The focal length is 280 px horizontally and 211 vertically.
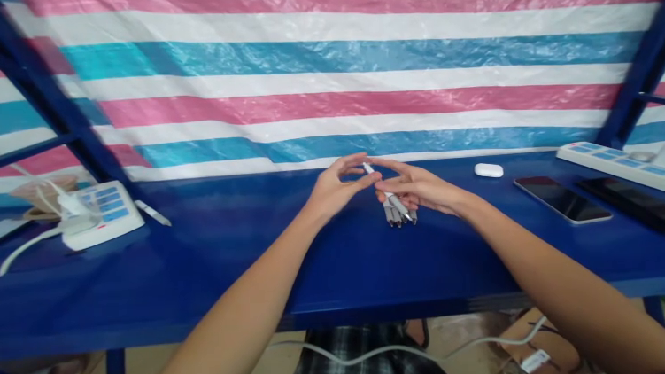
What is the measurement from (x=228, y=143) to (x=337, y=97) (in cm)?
29.1

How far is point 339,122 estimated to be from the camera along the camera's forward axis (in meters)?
0.602

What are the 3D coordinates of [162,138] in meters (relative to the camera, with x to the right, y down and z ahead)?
(-0.370, -0.144, 0.640)

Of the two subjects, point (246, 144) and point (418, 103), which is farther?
point (246, 144)

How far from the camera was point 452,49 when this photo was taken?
501mm

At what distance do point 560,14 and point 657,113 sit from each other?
1.362 feet

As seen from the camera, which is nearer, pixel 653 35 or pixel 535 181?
pixel 653 35

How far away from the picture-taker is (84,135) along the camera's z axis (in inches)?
23.73

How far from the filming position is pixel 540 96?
549mm

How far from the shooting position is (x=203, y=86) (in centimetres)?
52.3

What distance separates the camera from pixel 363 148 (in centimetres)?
64.4

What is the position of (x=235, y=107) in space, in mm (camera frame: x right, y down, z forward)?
(-192, -211, 554)

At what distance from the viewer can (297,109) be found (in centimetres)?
58.7

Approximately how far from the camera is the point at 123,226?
1.700ft

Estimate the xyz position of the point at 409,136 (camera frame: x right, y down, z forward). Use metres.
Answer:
(0.186, -0.160, 0.638)

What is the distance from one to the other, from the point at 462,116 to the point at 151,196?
2.646 feet

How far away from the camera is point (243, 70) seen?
52.5 centimetres

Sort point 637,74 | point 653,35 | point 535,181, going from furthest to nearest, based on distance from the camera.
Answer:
point 535,181 → point 637,74 → point 653,35

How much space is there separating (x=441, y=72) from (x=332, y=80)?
0.233 meters

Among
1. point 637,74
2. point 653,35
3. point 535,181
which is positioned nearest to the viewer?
point 653,35

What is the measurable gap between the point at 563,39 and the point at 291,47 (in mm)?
537

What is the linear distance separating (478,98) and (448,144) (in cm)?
15.4

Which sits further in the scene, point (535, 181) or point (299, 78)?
point (535, 181)
